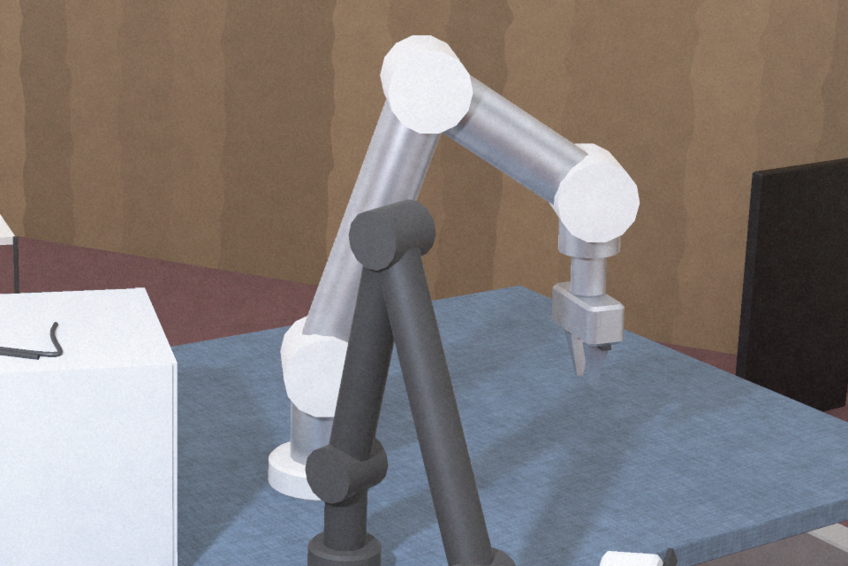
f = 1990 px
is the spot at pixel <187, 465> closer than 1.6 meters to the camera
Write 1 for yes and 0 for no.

0

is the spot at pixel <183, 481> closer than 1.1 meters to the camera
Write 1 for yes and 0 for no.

0

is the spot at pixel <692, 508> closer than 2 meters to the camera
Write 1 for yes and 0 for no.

0

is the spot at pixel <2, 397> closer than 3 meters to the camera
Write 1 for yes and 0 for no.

1

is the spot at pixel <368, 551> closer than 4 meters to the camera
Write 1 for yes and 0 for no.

1

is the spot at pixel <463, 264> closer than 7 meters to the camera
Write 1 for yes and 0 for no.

1

